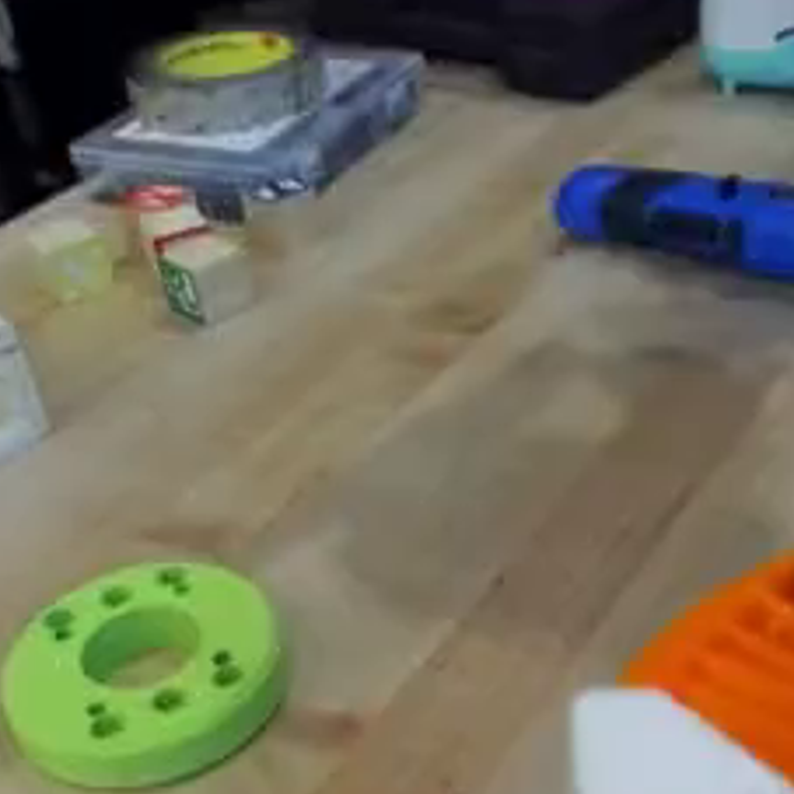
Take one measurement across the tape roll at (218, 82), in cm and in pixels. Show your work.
Real span ≈ 10.5 cm
Opposite edges: (131, 83), (320, 83)
Span in pixels = 320 - 131 = 189 px
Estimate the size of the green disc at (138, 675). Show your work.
Real span ≈ 8.5 cm
Opposite edges: (6, 698), (282, 652)
Span in pixels = √((282 - 6)² + (698 - 652)²) = 280 px
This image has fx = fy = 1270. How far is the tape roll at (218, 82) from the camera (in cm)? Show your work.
Distance = focal length × real span / span in pixels = 1270 × 10.5 / 189 = 70.6 cm
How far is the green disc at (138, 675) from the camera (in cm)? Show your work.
Distance = focal length × real span / span in pixels = 1270 × 8.5 / 280 = 38.6 cm
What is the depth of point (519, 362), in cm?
56.6
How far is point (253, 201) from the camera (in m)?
0.664
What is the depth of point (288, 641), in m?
0.432
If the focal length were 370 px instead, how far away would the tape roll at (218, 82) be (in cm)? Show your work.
Distance = focal length × real span / span in pixels = 370 × 10.5 / 189 = 20.6 cm
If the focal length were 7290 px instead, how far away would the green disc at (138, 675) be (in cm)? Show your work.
Distance = focal length × real span / span in pixels = 7290 × 8.5 / 280 = 221.3 cm
